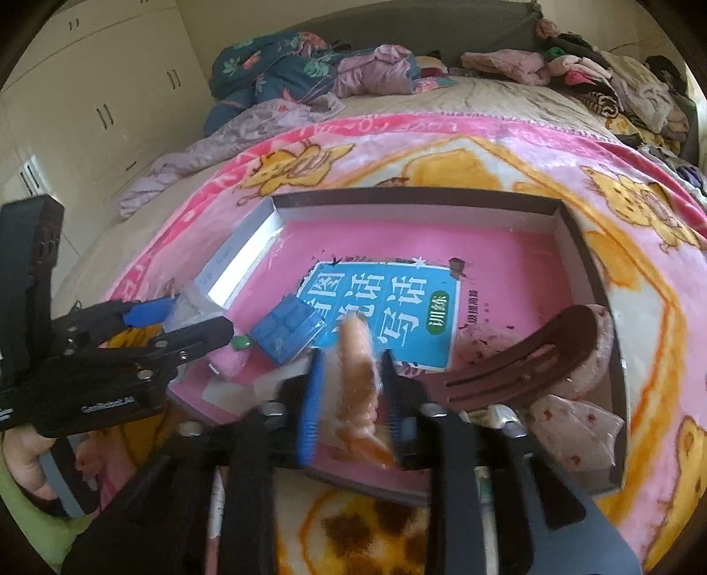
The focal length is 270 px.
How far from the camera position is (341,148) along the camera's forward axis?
0.435 meters

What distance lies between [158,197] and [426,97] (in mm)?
1000

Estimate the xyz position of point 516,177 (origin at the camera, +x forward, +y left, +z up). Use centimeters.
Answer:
(27.7, -20.9, 14.3)

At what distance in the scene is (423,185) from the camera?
0.966 ft

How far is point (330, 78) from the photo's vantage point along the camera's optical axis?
0.890 m

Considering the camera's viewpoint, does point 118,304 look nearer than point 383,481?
No

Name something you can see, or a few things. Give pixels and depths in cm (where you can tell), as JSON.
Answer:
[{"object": "peach spiral hair tie", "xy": [358, 381]}, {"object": "brown hair clip", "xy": [522, 363], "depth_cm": 11.3}, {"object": "blue block", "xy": [287, 332], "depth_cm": 16.4}, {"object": "box", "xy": [416, 195], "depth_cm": 23.4}, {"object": "teal book", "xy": [389, 310], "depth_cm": 18.6}]

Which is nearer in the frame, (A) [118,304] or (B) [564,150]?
(A) [118,304]

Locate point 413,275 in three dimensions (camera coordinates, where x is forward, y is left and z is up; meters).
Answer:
(0.202, -0.047, 0.011)

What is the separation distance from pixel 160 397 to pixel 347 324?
0.091m

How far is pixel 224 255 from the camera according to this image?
0.773 feet

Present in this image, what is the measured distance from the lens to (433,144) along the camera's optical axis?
14.75 inches

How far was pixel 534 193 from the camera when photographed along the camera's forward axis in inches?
9.76

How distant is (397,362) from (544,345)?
0.288ft

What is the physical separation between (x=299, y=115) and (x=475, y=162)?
0.635 metres

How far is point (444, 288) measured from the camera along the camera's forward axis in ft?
0.615

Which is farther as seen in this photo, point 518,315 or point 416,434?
point 518,315

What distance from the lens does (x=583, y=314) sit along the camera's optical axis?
0.314 feet
